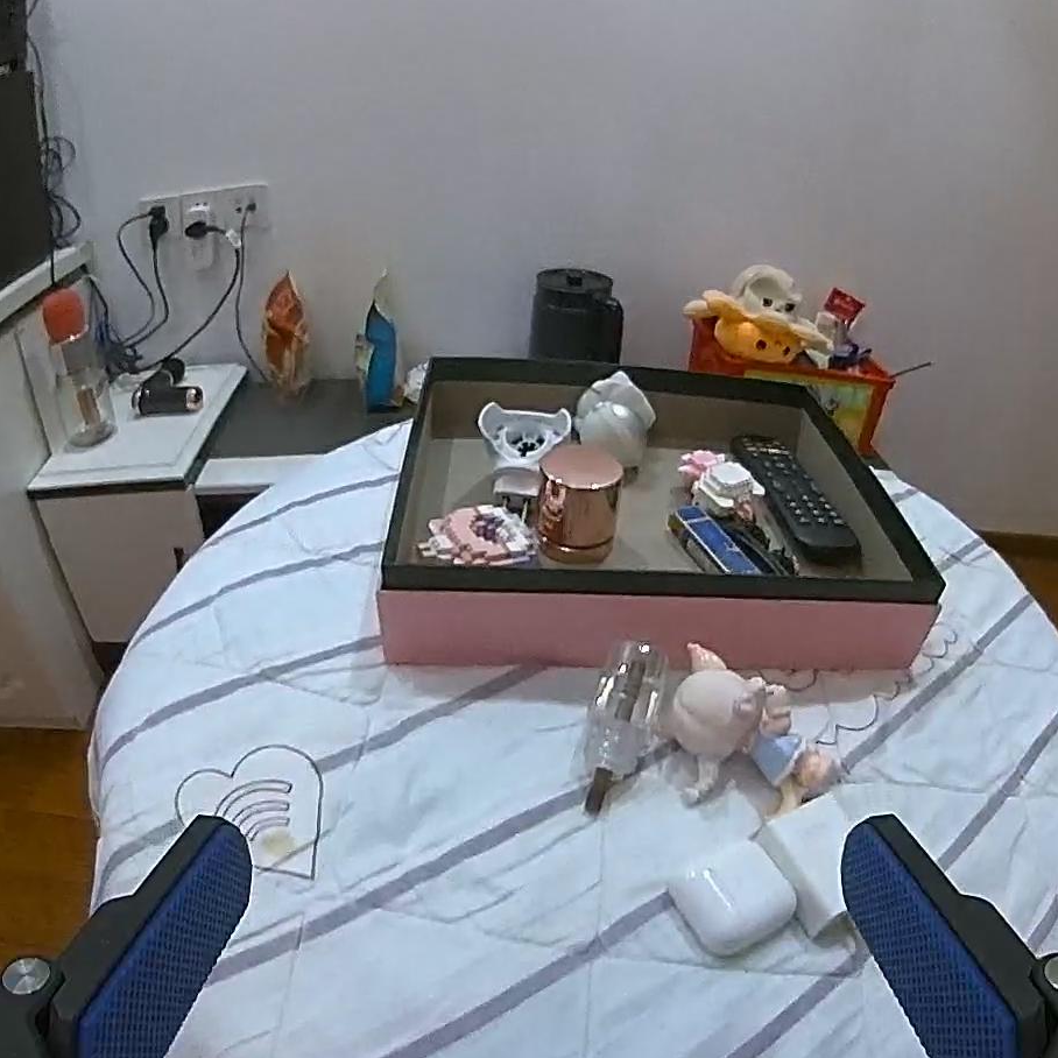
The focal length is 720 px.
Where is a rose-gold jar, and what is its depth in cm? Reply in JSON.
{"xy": [579, 498], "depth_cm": 37.5}
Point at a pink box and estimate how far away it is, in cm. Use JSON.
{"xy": [870, 613], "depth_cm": 33.6}
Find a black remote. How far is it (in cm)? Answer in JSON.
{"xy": [805, 514], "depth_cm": 43.0}
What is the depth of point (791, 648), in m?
0.349
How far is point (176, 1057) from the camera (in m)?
0.204
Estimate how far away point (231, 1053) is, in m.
0.202
